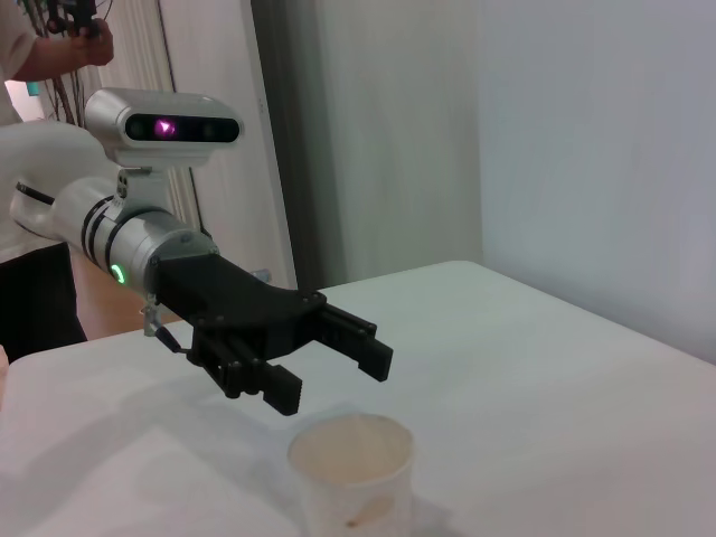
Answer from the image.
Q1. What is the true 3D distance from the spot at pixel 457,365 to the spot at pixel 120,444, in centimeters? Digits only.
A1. 30.8

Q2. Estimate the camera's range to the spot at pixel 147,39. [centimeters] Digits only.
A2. 288.1

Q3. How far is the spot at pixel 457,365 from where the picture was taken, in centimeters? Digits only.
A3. 65.3

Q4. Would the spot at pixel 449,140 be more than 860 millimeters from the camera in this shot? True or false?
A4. true

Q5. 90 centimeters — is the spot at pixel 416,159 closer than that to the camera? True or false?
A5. false

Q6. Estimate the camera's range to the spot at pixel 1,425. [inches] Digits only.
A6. 23.8

